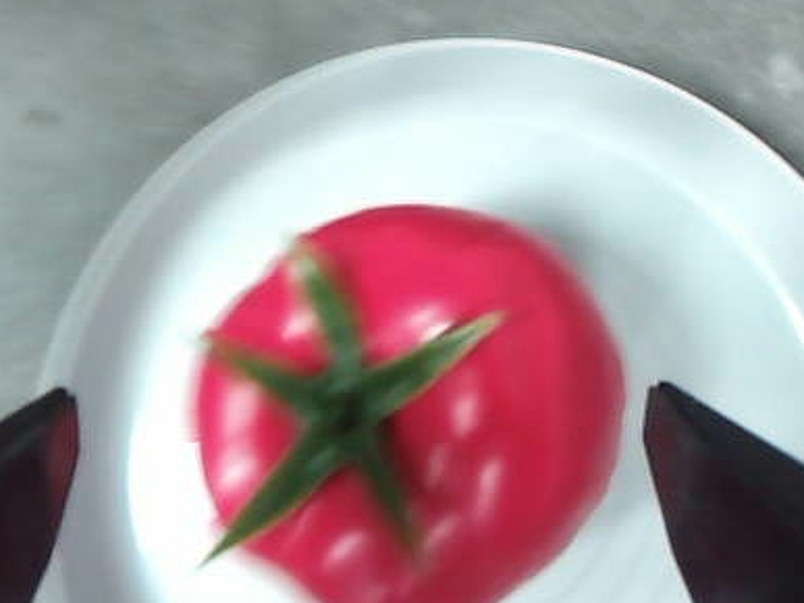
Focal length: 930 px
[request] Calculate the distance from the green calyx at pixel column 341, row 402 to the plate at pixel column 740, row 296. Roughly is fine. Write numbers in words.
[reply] Four inches
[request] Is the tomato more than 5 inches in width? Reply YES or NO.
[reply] NO
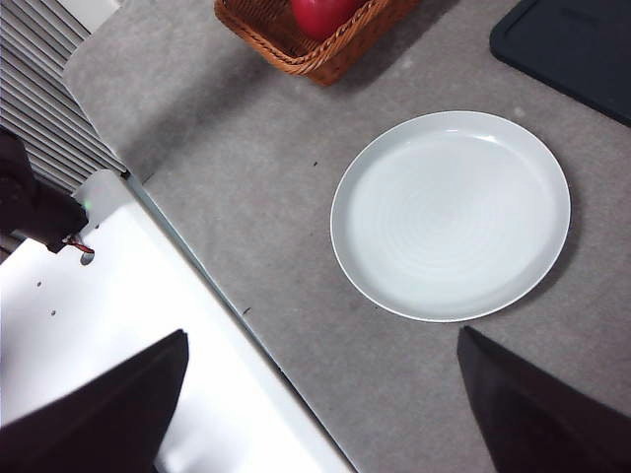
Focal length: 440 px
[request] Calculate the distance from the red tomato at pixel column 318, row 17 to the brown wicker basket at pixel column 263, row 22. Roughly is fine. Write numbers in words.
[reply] Five inches
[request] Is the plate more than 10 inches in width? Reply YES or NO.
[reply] NO
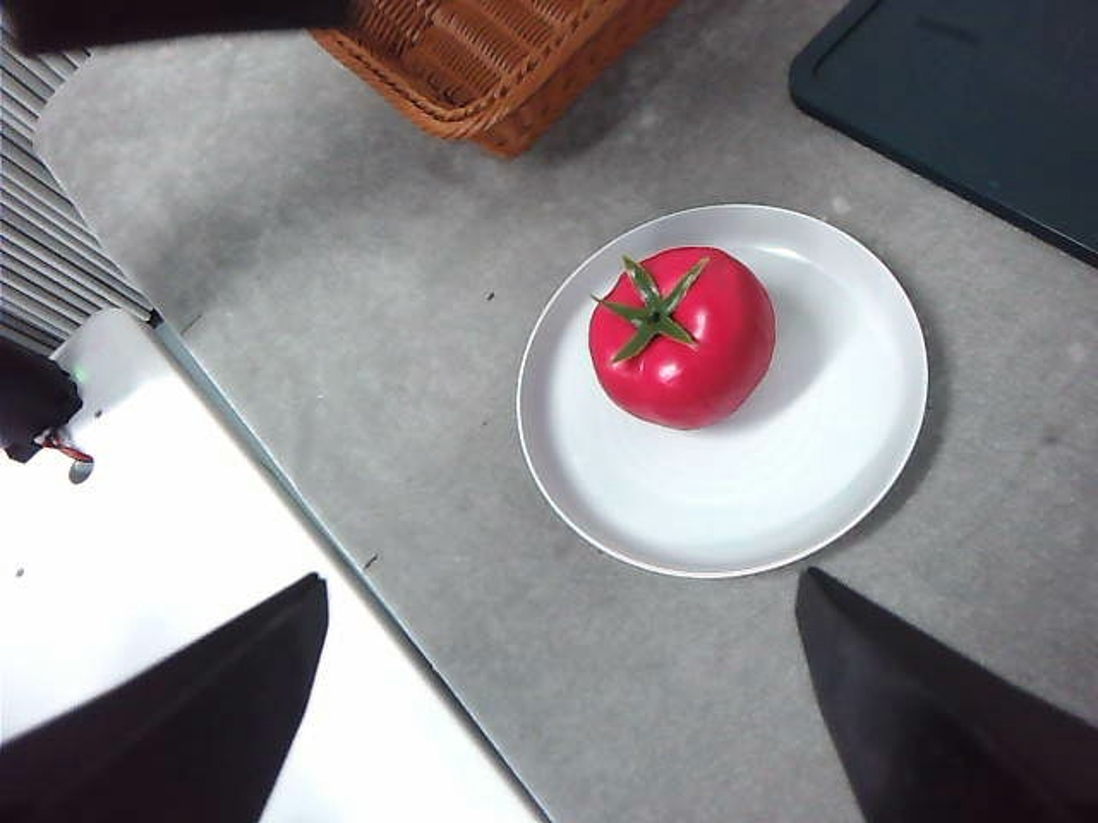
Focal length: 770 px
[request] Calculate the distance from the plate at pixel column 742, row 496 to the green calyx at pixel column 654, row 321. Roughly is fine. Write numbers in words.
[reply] Four inches
